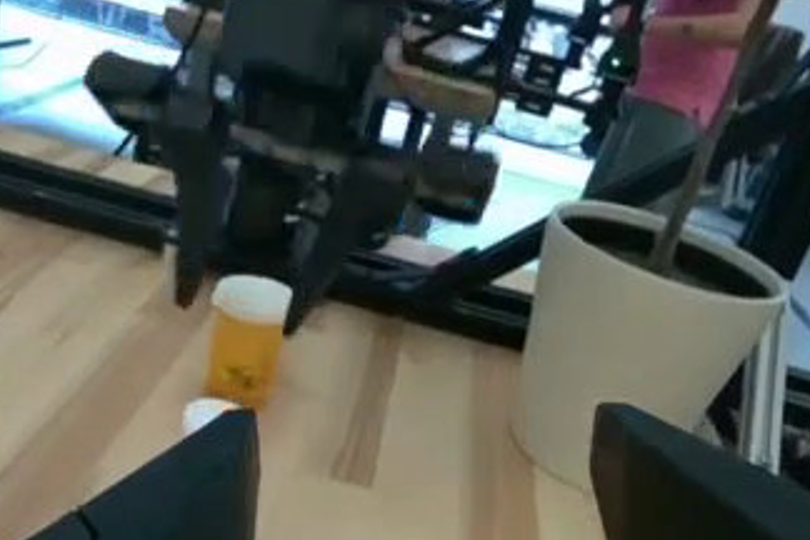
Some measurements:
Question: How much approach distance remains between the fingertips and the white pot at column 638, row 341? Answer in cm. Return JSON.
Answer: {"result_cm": 29.2}

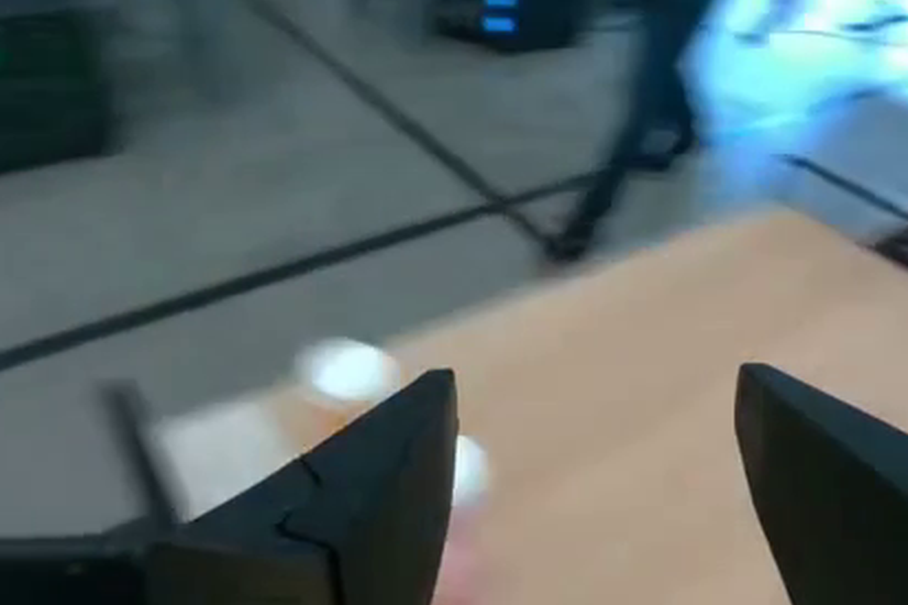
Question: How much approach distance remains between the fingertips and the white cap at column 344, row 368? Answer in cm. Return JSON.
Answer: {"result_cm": 11.9}

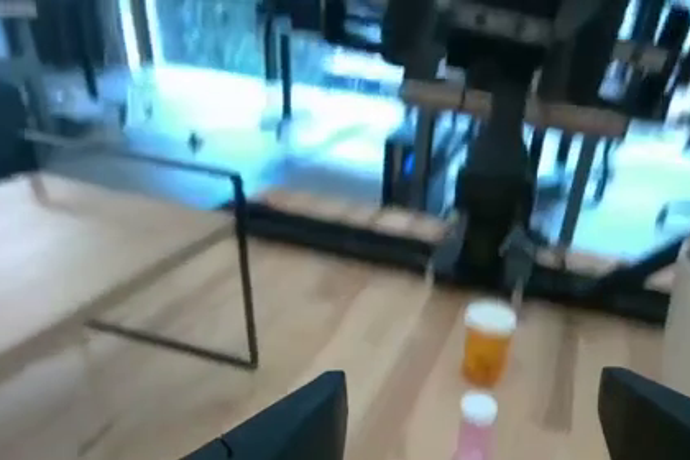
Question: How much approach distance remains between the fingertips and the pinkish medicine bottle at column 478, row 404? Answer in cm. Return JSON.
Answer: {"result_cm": 23.3}

